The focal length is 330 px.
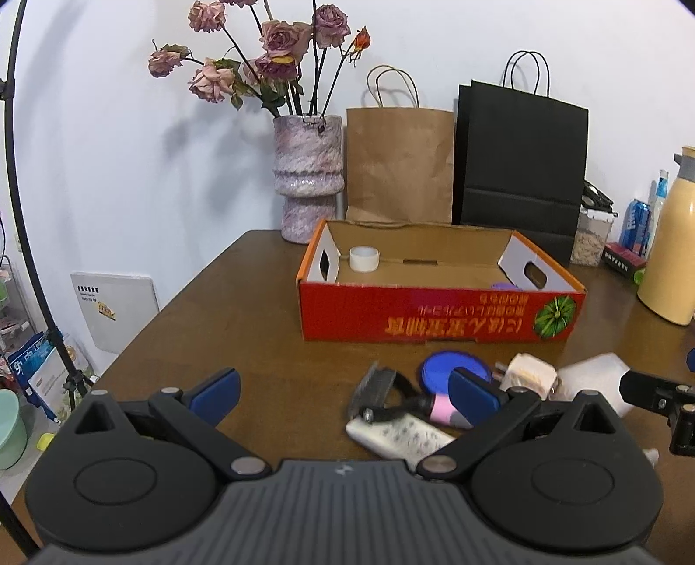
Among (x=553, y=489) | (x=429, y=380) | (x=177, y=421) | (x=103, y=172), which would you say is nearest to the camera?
(x=553, y=489)

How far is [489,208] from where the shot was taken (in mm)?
541

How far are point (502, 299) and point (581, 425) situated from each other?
0.251m

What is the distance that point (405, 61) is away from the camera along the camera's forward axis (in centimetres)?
53.5

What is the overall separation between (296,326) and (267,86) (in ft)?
1.372

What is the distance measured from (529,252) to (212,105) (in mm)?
694

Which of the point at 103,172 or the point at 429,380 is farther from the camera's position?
the point at 103,172

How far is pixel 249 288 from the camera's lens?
0.448 metres

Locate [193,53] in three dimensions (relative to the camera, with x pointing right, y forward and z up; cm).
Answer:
(-34.8, 54.6, 52.5)

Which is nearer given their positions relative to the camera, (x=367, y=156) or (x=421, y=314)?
(x=421, y=314)

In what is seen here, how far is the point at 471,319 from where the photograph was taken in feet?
1.057

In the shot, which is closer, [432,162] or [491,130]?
[491,130]

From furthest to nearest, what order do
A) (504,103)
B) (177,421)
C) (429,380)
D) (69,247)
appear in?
(69,247), (504,103), (429,380), (177,421)

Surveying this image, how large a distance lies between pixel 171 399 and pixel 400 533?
7.5 cm

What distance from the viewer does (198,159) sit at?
66.6 centimetres

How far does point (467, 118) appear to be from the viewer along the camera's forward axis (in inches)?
20.10

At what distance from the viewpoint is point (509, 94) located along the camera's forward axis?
456 millimetres

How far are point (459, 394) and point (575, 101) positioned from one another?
0.751 meters

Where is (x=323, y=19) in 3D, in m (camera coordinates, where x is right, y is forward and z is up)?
(-0.035, 0.362, 0.386)

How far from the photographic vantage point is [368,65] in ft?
1.797

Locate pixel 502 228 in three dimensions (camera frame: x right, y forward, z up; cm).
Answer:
(28.6, 55.0, 10.0)

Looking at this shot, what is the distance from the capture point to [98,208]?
0.738m

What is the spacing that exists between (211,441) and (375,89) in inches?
26.07
